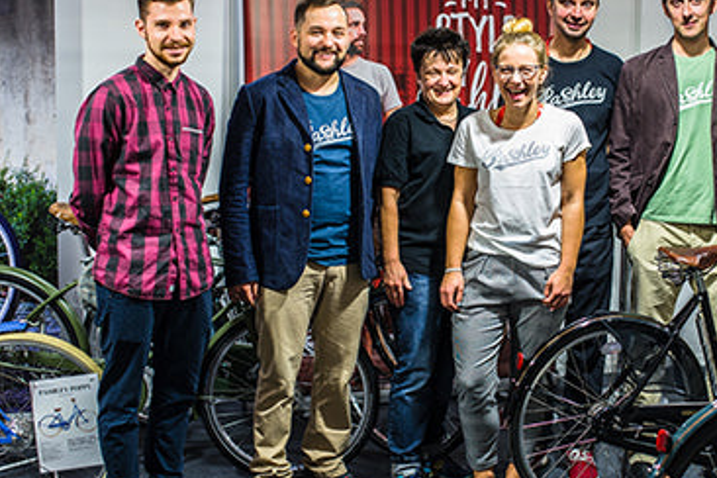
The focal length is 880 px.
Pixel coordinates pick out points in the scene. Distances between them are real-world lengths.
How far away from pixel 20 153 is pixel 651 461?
9.46 ft

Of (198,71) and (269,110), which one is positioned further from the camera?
(198,71)

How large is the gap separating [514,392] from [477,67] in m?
1.86

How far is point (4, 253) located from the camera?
4.01 m

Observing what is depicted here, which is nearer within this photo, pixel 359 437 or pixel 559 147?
pixel 559 147

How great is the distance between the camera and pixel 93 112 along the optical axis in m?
2.68

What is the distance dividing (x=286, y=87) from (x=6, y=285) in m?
1.71

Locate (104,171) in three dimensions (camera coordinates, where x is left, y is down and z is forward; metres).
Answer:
(0.75, -0.20, 2.72)

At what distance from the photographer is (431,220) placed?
9.79 feet

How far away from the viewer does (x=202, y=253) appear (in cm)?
283

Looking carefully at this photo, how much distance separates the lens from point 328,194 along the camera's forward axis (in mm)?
2944

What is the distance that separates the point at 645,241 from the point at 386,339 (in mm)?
1094

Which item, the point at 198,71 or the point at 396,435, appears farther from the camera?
the point at 198,71

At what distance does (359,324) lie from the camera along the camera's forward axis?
307cm

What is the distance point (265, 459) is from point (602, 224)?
1.44 meters

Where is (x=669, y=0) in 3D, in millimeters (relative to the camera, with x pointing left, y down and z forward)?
(-1145, -879, 3124)

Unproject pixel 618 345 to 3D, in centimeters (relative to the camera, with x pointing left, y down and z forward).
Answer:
(-85, 35, 284)

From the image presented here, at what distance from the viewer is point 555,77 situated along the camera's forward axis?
3.20 m

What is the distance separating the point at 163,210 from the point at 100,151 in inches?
9.8

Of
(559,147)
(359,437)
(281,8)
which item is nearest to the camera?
(559,147)

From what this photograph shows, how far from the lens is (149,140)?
272 cm

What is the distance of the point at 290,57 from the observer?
4.10 meters

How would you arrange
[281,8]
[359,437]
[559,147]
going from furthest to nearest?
[281,8], [359,437], [559,147]
